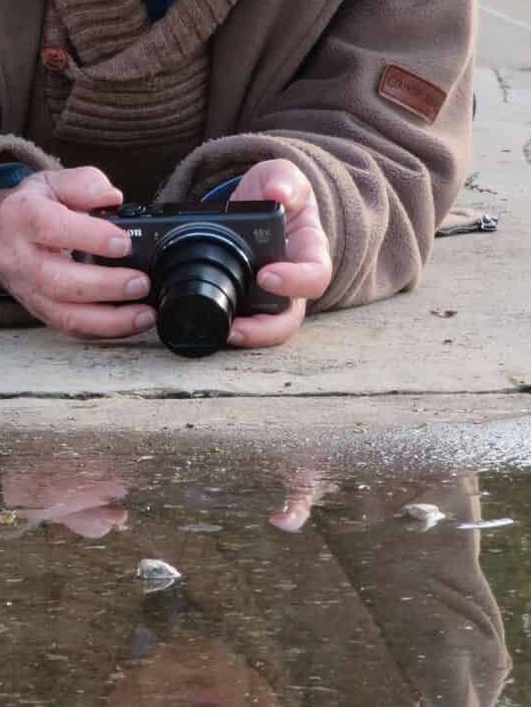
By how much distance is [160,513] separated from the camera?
8.17ft

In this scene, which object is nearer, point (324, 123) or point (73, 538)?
point (73, 538)

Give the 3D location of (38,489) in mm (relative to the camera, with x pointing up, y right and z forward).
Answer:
(-163, -273, 2583)

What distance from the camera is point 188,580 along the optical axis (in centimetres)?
227

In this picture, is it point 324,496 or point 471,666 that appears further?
point 324,496

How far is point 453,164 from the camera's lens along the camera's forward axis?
12.1 feet

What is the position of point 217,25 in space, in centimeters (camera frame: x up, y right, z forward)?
(53, -8, 347)

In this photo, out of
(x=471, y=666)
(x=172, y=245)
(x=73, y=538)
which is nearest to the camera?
(x=471, y=666)

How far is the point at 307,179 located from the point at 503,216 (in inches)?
47.5

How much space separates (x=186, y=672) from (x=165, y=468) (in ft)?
2.30

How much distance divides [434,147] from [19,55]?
0.71 meters

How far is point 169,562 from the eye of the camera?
232 cm

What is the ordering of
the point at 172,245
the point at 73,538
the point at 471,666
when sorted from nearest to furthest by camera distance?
the point at 471,666
the point at 73,538
the point at 172,245

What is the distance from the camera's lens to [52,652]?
204 centimetres

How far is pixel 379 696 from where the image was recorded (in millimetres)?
1952

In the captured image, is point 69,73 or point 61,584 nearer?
point 61,584

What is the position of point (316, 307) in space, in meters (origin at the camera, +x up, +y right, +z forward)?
(0.07, 0.08, 3.48)

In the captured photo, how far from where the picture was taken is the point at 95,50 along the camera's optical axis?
347 cm

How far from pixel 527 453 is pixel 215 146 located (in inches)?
32.7

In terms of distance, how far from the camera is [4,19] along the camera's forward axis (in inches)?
135

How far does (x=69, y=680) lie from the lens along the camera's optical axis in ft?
6.45

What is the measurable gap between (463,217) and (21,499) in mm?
1899

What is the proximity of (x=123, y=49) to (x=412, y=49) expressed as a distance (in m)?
0.49
